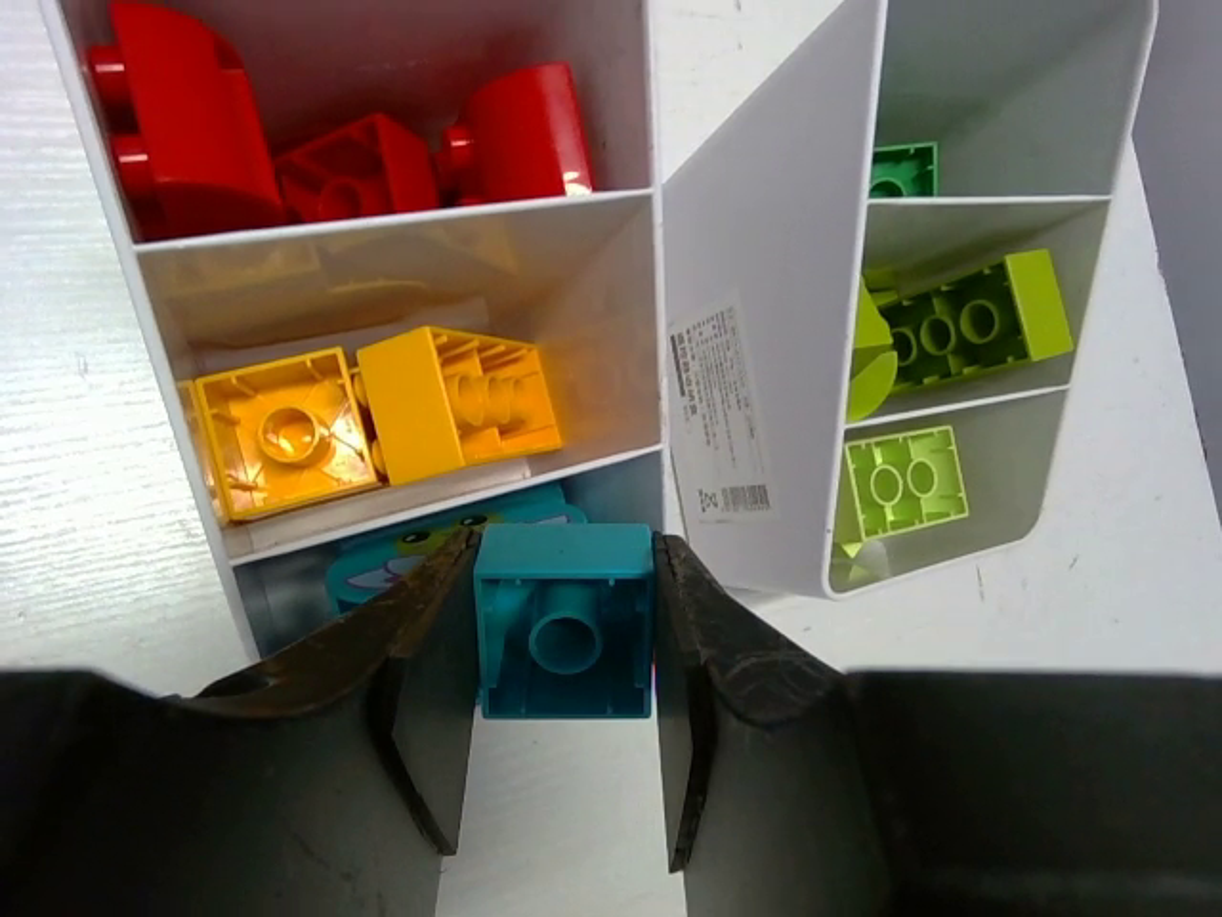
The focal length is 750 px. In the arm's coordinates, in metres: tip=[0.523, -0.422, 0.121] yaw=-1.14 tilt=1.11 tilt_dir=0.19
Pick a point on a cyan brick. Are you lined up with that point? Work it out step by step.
Cyan brick: at (566, 621)
Going straight down, the gripper lands at: (569, 549)
Error right in the picture: about -0.004 m
Error up in the picture: about -0.014 m
Picture right, in the arm's axes = (cos(yaw), sin(yaw)) = (cos(-1.14), sin(-1.14)) = (0.418, -0.909)
Picture up, in the arm's axes = (-sin(yaw), cos(yaw)) = (0.909, 0.418)
Move = error right * picture right + error up * picture up = -0.004 * (0.418, -0.909) + (-0.014) * (0.909, 0.418) = (-0.014, -0.002) m
Target = tip + move = (0.523, -0.422) + (-0.014, -0.002) = (0.509, -0.424) m
Distance to move = sqrt((-0.014)^2 + (-0.002)^2) = 0.014 m
Lined up (within 0.02 m)? 0.014 < 0.02, so yes
